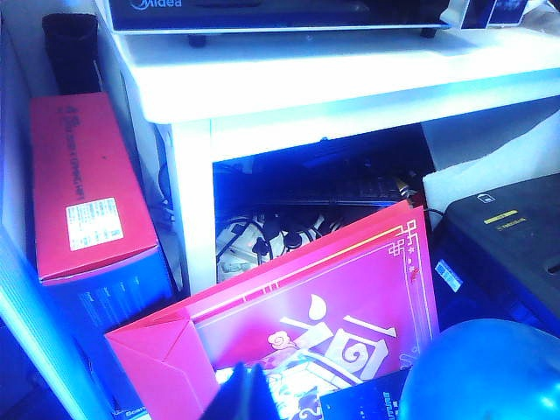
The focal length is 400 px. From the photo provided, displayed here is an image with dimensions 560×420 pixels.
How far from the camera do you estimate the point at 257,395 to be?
0.08 m
